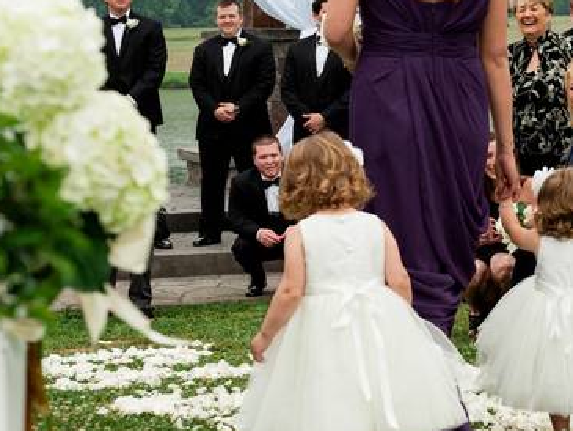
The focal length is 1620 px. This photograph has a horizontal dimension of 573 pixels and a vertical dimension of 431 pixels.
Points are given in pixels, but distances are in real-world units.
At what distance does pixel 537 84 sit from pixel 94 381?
127 inches

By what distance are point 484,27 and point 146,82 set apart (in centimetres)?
739

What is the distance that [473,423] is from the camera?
21.3ft

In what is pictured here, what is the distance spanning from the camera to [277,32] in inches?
581

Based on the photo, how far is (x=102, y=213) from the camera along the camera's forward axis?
7.64ft

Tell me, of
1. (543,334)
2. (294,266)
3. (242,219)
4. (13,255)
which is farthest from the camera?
(242,219)

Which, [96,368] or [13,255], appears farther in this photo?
[96,368]

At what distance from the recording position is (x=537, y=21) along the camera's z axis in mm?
9643

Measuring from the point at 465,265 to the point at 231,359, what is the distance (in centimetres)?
328

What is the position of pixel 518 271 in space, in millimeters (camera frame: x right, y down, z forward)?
(1313, 314, 9074)

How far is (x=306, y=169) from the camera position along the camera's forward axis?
16.6ft

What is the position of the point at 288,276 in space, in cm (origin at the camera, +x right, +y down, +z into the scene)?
(1, 18, 495)

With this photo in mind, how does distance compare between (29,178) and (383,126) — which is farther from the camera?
(383,126)

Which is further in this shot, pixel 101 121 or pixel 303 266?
pixel 303 266

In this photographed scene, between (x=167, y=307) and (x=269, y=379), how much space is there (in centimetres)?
682

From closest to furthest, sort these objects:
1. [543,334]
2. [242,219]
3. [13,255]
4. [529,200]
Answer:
[13,255] < [543,334] < [529,200] < [242,219]

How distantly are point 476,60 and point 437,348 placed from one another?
1.18 metres

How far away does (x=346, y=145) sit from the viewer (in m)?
5.14

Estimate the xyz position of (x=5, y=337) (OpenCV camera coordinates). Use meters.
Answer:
(-0.43, 0.19, 2.51)

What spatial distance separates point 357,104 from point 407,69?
224 millimetres

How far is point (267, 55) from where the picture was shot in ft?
43.1

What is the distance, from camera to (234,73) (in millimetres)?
13197

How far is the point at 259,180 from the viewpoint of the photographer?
461 inches
